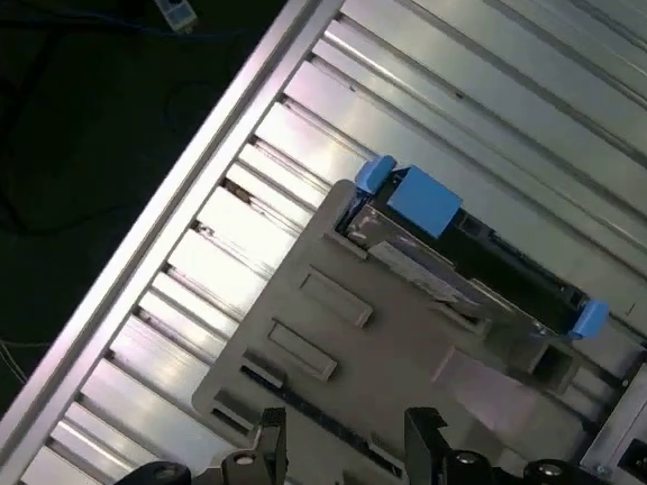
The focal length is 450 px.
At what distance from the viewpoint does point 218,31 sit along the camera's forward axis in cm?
121.1

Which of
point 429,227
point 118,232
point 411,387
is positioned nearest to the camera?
point 429,227

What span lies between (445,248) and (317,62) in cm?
23.0

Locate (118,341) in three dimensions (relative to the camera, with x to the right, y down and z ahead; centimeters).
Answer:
(-15.7, 7.6, 33.5)

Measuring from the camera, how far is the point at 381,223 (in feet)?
0.67

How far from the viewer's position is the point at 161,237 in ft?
1.12

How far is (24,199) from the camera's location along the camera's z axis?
1.17 m

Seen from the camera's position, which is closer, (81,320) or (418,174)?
(418,174)

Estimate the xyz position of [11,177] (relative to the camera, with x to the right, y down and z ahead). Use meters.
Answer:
(-0.828, -0.172, 1.168)

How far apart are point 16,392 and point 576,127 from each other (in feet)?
4.51

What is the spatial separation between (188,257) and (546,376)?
273 mm

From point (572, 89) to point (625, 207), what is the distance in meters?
0.10

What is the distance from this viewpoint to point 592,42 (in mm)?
359

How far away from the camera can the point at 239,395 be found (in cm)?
32.7

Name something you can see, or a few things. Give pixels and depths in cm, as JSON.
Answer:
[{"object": "disk", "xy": [491, 262], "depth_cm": 19.0}, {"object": "tray", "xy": [412, 351], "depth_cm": 33.1}]

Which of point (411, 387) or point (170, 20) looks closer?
point (411, 387)

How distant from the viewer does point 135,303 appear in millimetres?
339

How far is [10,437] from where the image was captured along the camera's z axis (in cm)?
32.7
